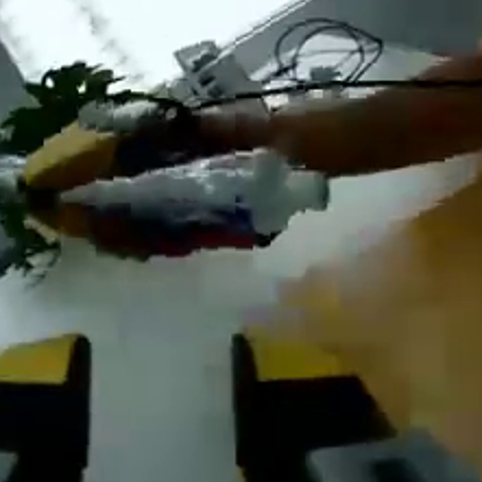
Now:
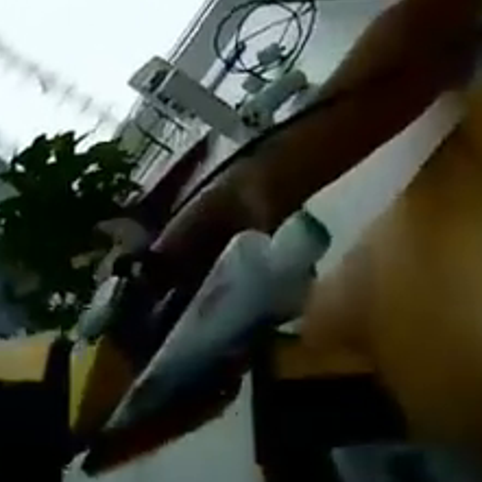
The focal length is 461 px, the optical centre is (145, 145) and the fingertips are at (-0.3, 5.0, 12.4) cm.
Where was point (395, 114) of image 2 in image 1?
[442, 139]
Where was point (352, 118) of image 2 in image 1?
[403, 116]
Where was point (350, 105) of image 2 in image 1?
[407, 98]
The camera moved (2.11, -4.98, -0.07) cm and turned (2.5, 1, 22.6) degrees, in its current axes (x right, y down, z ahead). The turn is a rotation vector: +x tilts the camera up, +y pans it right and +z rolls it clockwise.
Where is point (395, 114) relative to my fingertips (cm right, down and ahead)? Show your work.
In image 1: (442, 139)
Lens distortion: too large to triangulate
Depth by eye: about 29.5 cm
Right of the camera: about 18.0 cm
Down from the camera: about -2.2 cm
From the fingertips = (right, down, depth) - fingertips = (18.0, -2.2, 29.5) - (-0.3, 5.0, 12.4) = (18.3, -7.2, 17.1) cm
Between the fingers? no
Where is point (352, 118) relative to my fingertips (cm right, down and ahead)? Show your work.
In image 1: (403, 116)
Lens distortion: too large to triangulate
Depth by eye: about 29.4 cm
Right of the camera: about 14.2 cm
Down from the camera: about -1.8 cm
From the fingertips = (right, down, depth) - fingertips = (14.2, -1.8, 29.4) - (-0.3, 5.0, 12.4) = (14.5, -6.8, 17.0) cm
Between the fingers? no
